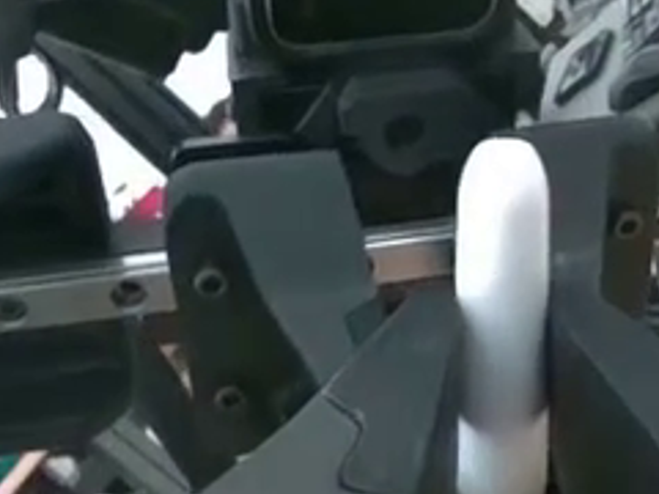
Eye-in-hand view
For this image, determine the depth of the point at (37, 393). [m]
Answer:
It's roughly 0.175 meters from the lens.
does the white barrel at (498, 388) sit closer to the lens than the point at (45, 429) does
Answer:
yes
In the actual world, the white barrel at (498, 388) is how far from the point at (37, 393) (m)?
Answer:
About 0.108 meters apart.
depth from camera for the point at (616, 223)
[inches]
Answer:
Maybe 5.7 inches.
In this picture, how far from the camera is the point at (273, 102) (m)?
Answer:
Roughly 0.163 meters from the viewpoint.
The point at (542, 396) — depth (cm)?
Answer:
9.7 centimeters or so.
